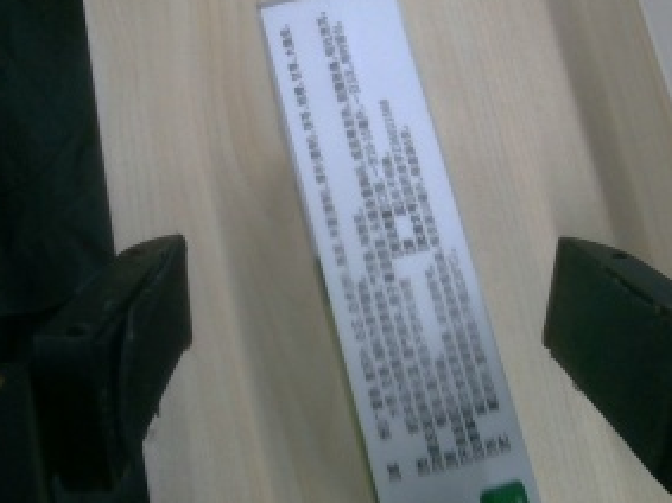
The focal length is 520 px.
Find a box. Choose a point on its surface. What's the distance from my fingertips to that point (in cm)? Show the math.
Where the fingertips would meet: pixel (360, 259), depth ≈ 11.2 cm
Box: pixel (388, 266), depth ≈ 9.4 cm
Ahead = object depth - fingertip depth = 9.4 - 11.2 = -1.8 cm
Right of the fingertips ≈ 0.4 cm
Down from the fingertips ≈ 0.0 cm
Total distance = sqrt(ahead^2 + right^2 + down^2) = sqrt((-1.8)^2 + 0.4^2 + 0.0^2) = 1.8 cm
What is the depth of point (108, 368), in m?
0.066
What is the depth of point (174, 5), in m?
0.204
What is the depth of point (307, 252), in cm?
19.0
